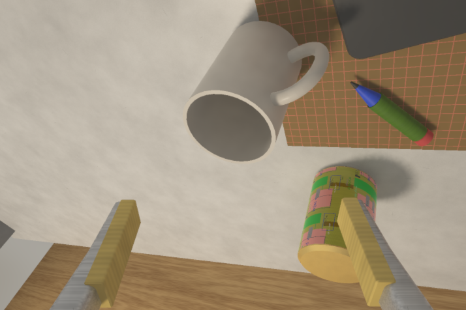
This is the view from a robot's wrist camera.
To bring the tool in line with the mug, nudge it right.
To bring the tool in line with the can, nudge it right.
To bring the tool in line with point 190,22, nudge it left.
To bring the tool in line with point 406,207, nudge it right.
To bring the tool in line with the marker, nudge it right.
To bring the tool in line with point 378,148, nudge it right.
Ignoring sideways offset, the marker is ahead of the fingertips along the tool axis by one hundred fifty-three millimetres.
